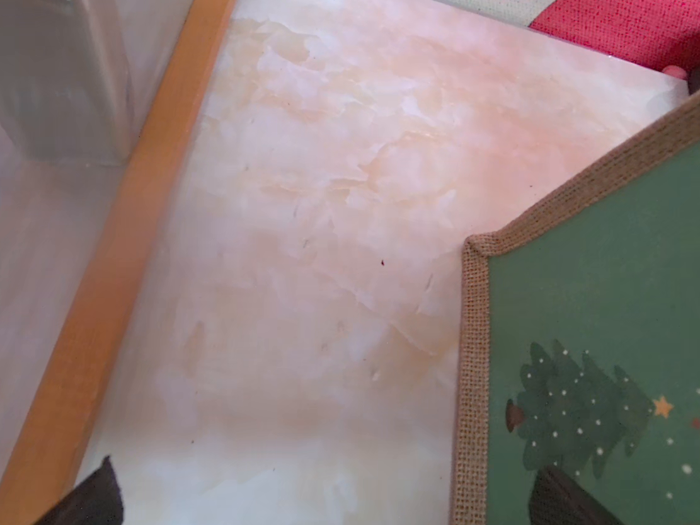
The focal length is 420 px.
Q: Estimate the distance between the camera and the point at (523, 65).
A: 31.2 cm.
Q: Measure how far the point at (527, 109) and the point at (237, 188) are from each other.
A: 20.7 cm.
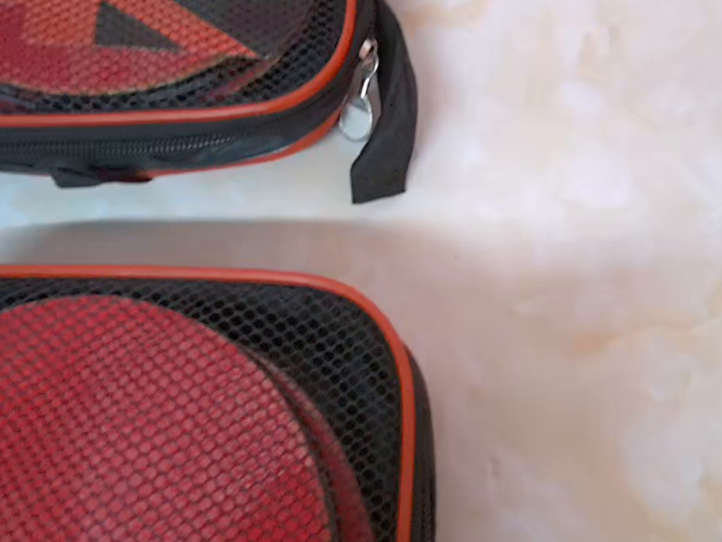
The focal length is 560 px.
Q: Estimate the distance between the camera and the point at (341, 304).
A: 15.3 cm.
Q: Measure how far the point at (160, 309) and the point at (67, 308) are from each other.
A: 2.6 cm.
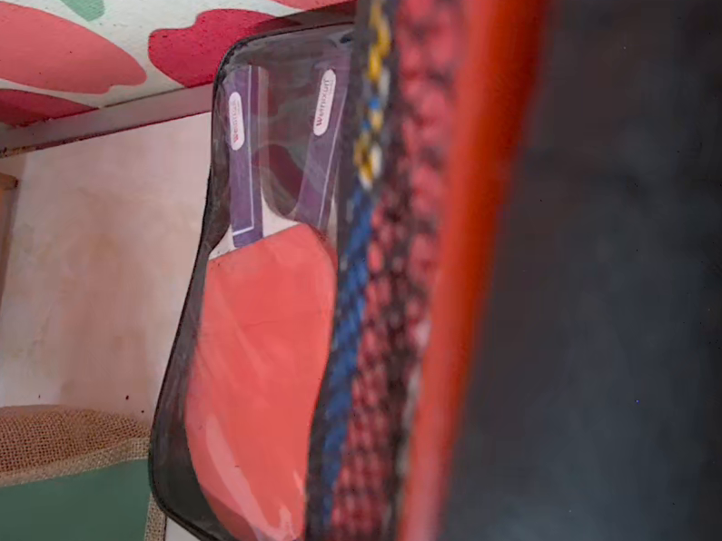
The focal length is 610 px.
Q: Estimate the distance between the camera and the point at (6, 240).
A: 64.9 cm.
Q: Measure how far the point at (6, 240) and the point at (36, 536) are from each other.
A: 37.1 cm.
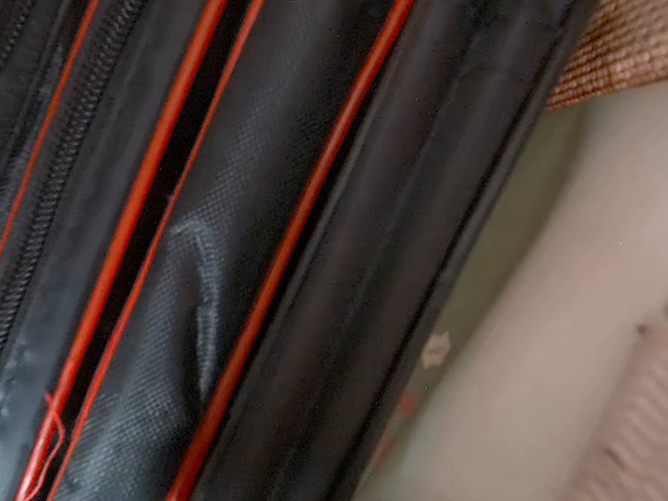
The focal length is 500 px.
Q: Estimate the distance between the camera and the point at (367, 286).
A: 10.1 cm.
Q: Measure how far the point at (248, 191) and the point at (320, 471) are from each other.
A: 5.3 cm.
